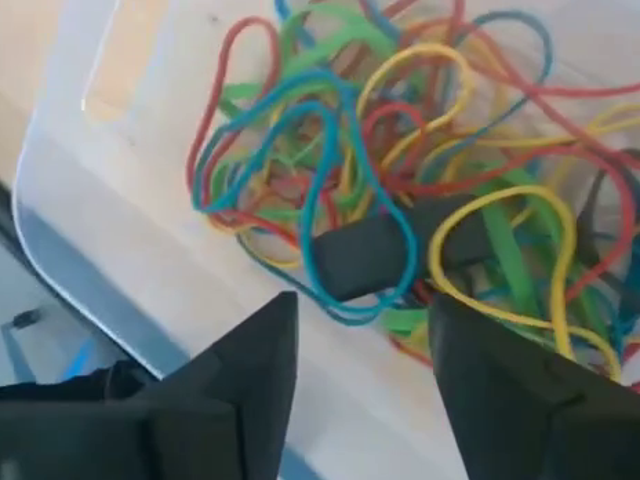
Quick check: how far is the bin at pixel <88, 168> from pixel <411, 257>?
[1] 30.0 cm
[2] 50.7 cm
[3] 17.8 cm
[3] 17.8 cm
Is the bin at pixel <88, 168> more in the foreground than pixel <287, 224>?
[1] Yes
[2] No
[2] No
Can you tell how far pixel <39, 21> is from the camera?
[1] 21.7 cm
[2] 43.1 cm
[1] 21.7 cm
